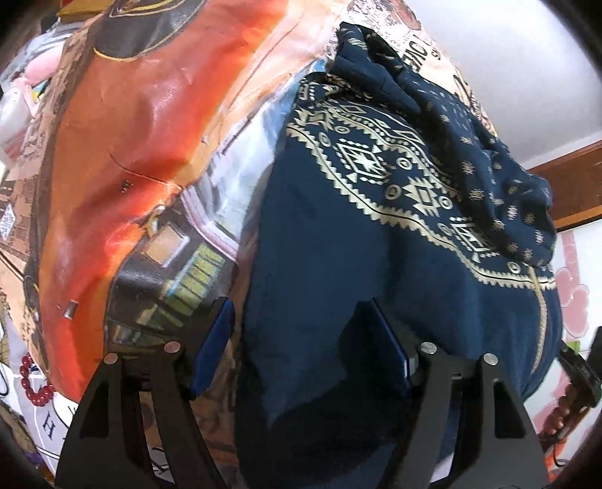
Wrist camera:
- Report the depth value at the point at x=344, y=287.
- 0.116 m
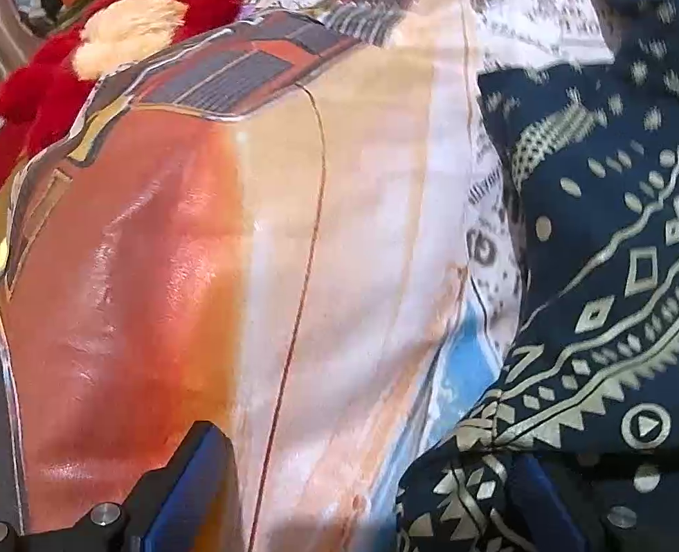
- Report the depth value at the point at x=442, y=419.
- 0.120 m
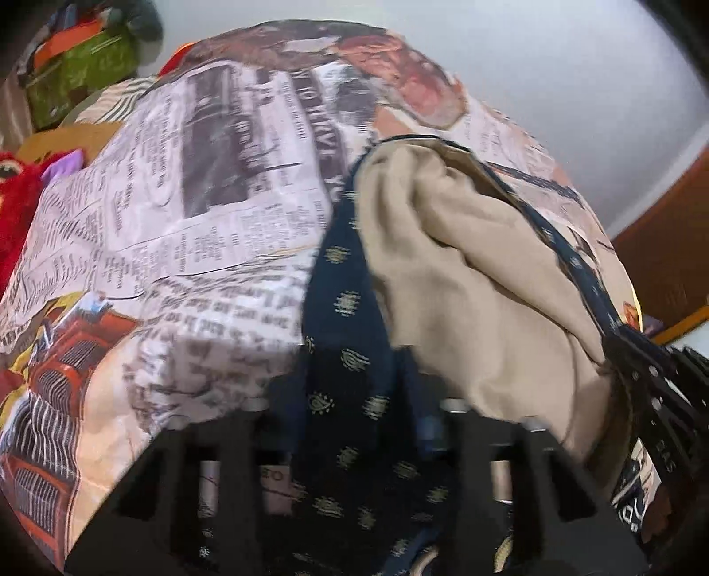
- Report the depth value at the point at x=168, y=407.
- 0.101 m
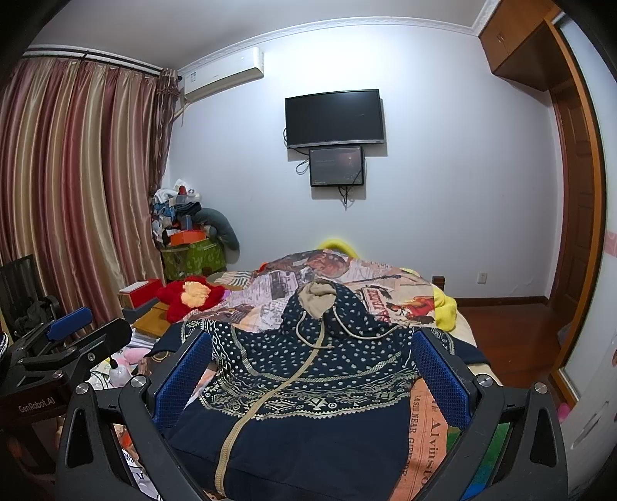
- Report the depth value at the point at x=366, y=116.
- 1.461 m
